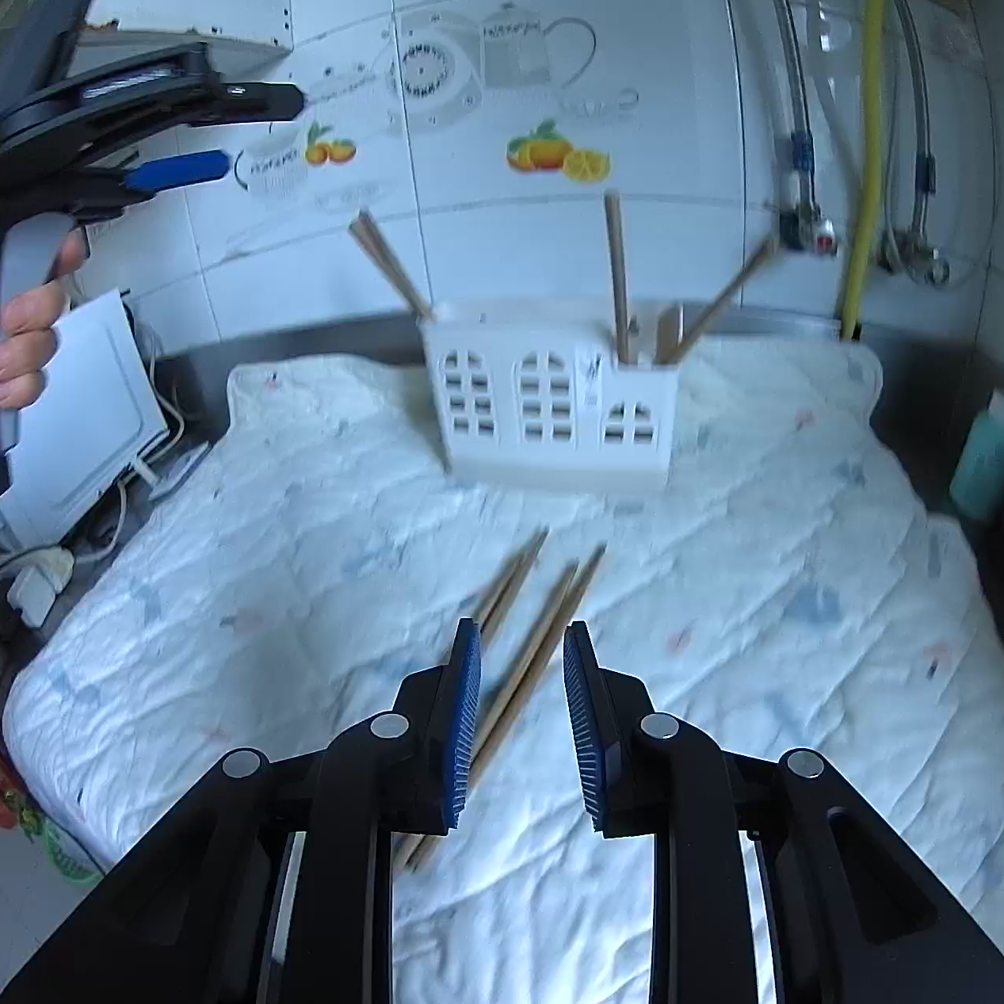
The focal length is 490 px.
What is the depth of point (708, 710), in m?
0.227
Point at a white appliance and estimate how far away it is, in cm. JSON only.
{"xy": [105, 433], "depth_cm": 46.8}
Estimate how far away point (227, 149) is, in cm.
38.6
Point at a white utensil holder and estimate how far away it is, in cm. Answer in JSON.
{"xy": [537, 401], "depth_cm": 35.1}
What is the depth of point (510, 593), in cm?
30.7
